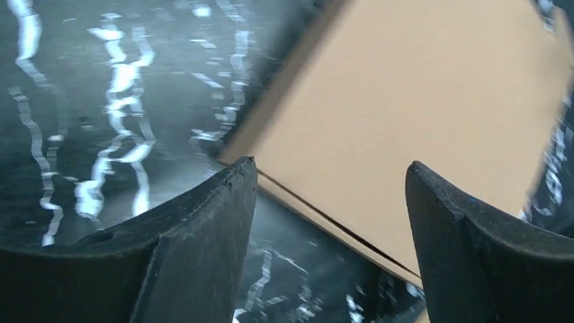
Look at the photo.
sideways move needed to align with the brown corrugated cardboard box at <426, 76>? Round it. Right 7 centimetres.
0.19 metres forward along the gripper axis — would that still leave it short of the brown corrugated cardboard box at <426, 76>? No.
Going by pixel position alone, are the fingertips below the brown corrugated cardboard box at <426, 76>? Yes.
